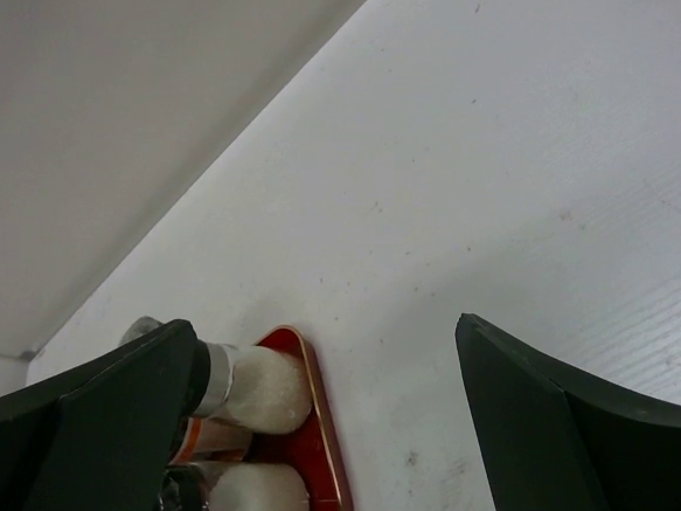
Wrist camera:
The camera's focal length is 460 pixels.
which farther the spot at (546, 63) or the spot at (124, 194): the spot at (124, 194)
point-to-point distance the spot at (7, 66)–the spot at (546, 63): 51.2cm
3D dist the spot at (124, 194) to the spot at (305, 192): 33.6cm
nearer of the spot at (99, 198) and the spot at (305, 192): the spot at (305, 192)
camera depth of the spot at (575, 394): 8.0cm
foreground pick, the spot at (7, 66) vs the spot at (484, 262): the spot at (484, 262)
